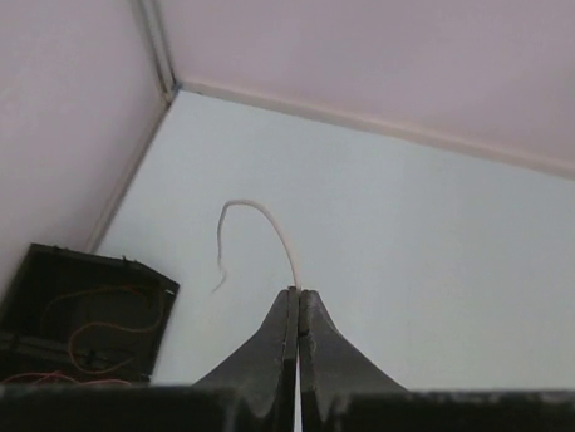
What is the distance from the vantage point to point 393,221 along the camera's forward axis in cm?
72.8

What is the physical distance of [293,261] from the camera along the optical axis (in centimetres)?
67.5

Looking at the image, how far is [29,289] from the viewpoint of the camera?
1.975 ft

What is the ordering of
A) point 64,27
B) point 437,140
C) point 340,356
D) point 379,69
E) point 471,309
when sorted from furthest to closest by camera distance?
point 437,140
point 379,69
point 471,309
point 64,27
point 340,356

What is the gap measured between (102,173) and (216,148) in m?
0.177

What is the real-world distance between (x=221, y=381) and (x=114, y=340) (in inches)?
23.68

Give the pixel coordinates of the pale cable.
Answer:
(271, 220)

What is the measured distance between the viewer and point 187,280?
676mm

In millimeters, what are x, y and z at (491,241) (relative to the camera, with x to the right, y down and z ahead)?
(302, 38, 713)

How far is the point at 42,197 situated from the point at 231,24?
1.182 feet

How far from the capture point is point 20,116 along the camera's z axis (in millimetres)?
556

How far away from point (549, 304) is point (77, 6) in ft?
2.382

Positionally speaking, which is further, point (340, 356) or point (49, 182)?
point (49, 182)

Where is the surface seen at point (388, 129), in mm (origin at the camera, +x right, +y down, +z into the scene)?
(167, -140, 809)

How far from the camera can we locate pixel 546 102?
2.263 ft

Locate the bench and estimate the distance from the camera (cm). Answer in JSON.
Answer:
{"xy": [465, 264], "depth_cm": 69.4}

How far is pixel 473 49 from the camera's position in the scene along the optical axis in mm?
654

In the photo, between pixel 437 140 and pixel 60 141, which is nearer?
pixel 60 141

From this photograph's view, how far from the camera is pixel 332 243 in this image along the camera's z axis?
27.88 inches
